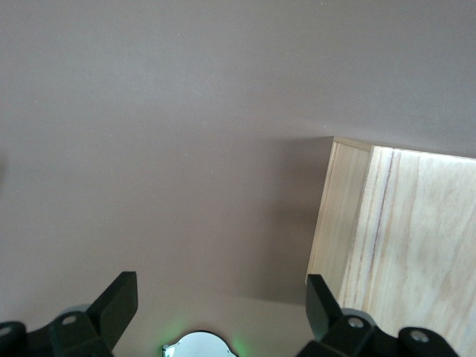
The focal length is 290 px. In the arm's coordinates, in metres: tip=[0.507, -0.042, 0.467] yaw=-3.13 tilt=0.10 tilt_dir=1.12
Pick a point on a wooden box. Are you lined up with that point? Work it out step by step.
Wooden box: pixel (401, 230)
Going straight down, the gripper lands at: (245, 171)
Offset right in the picture ≈ 0.239 m
Offset up in the picture ≈ -0.062 m
Picture right, in the arm's axes = (cos(yaw), sin(yaw)) = (cos(-3.13), sin(-3.13)) = (-1.000, -0.012)
Picture up, in the arm's axes = (-sin(yaw), cos(yaw)) = (0.012, -1.000)
Move = offset right · picture right + offset up · picture up = 0.239 · (-1.000, -0.012) + (-0.062) · (0.012, -1.000) = (-0.240, 0.059) m
Target = tip + move = (0.507, -0.042) + (-0.240, 0.059) = (0.267, 0.017) m
Distance to move = √((-0.240)² + 0.059²) = 0.247 m
Lined up (within 0.02 m)? 0.247 ≥ 0.02, so no
